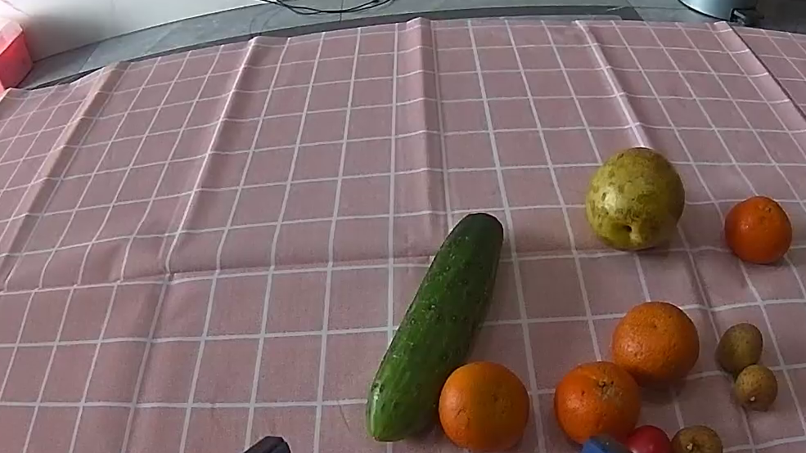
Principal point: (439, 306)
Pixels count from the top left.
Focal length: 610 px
Please provide the camera-relative position of the cucumber as an (x, y, z) triple in centimeters, using the convention x right, y down, z forward.
0.9, -0.2, 32.5
